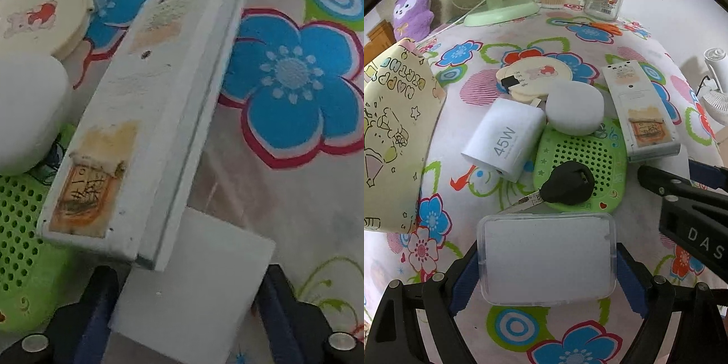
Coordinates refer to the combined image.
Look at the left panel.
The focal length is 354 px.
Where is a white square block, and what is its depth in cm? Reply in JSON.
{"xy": [195, 298], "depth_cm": 10.6}
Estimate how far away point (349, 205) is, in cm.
12.9
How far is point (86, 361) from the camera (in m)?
0.079
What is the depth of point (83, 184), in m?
0.106
